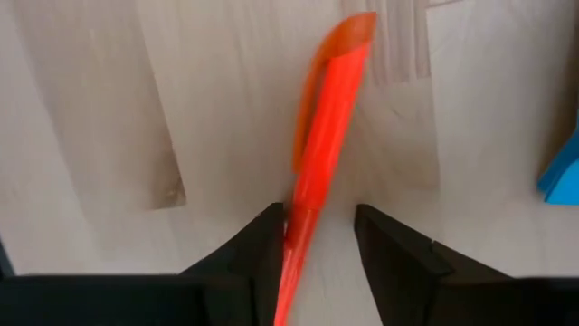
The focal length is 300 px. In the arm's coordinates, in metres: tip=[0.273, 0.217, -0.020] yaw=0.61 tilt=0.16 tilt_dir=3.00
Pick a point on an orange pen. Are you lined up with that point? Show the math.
Orange pen: at (324, 136)
Spot straight below the gripper: (319, 216)
Offset right in the image ≈ 0.000 m
Offset up in the image ≈ 0.032 m
Image right, in the arm's axes = (cos(yaw), sin(yaw)) = (cos(0.61), sin(0.61)) = (0.820, 0.573)
Image up, in the arm's axes = (-sin(yaw), cos(yaw)) = (-0.573, 0.820)
Move = offset right * image right + offset up * image up = 0.000 * (0.820, 0.573) + 0.032 * (-0.573, 0.820) = (-0.018, 0.026) m
Target = tip + move = (0.273, 0.217) + (-0.018, 0.026) = (0.255, 0.243) m
Distance to move = sqrt((-0.018)^2 + 0.026^2) = 0.032 m
Lined up (within 0.02 m)? 0.032 >= 0.02, so no
